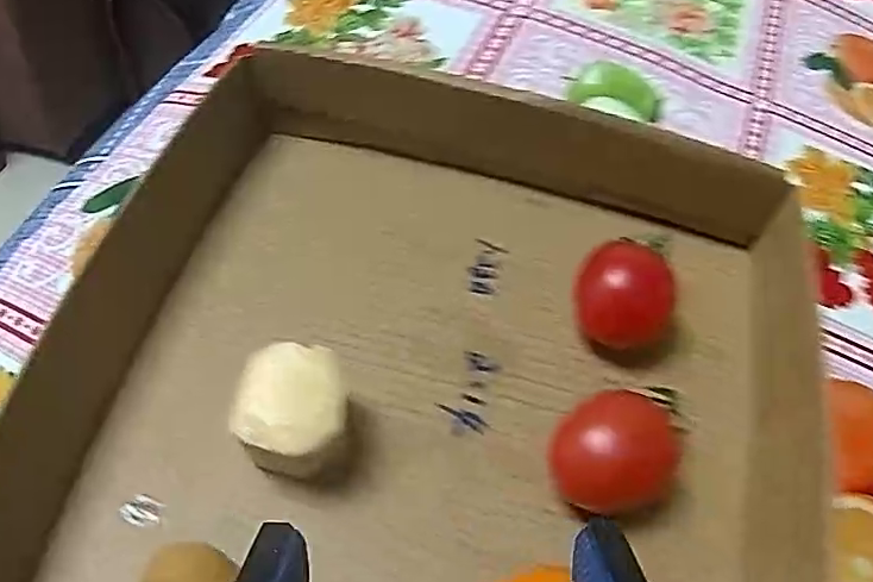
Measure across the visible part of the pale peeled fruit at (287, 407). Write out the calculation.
True size ≈ 3.1 cm
Endpoints: (234, 395), (352, 423)
Apparent size = √((352 − 234)² + (423 − 395)²) = 121 px
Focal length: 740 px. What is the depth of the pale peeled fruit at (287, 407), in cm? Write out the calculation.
Distance = focal length × true size / apparent size = 740 × 3.1 / 121 = 19.0 cm
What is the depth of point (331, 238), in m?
0.243
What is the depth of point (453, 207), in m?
0.254
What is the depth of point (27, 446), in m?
0.173
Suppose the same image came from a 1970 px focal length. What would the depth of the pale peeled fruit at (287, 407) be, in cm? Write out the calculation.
Distance = focal length × true size / apparent size = 1970 × 3.1 / 121 = 50.5 cm
